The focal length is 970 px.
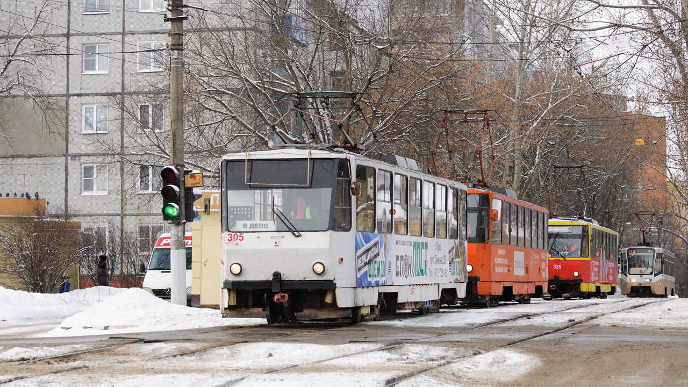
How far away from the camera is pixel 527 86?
157 ft

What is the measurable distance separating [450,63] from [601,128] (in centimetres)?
2284

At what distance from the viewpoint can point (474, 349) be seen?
12.0m

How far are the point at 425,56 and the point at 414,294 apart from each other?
11.1 m

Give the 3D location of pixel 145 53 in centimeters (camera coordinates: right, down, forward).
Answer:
(-897, -633, 4362)

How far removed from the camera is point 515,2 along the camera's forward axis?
27.5 meters

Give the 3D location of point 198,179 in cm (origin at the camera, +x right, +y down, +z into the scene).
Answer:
(-255, -25, 1684)

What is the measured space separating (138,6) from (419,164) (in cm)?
1934

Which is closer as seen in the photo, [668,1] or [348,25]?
[668,1]

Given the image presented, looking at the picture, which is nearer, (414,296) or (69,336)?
(69,336)

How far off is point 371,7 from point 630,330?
14.9 meters

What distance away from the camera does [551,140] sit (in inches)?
1913

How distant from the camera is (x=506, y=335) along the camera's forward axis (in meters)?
14.4

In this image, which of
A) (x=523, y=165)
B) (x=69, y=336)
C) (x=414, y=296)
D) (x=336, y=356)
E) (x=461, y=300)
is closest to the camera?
(x=336, y=356)

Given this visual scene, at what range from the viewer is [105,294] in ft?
90.6

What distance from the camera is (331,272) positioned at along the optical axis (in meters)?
15.1

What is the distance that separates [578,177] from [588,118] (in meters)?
9.54

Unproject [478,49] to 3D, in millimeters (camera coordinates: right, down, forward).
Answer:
(6867, -7334, 49250)

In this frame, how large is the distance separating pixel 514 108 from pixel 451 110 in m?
13.3

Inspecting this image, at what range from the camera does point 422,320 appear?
60.1 feet

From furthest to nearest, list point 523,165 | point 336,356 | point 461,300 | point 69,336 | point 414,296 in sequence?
point 523,165 → point 461,300 → point 414,296 → point 69,336 → point 336,356

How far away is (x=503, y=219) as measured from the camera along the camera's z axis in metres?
26.2
